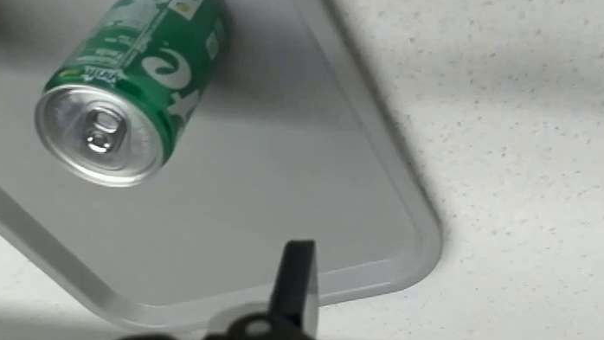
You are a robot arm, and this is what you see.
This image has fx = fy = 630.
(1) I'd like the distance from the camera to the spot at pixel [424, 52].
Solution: ~33.8 cm
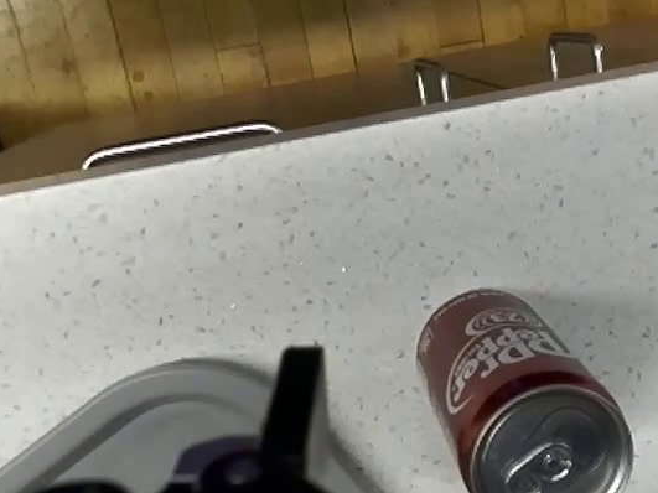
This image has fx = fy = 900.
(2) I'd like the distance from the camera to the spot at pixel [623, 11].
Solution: ~121.8 cm
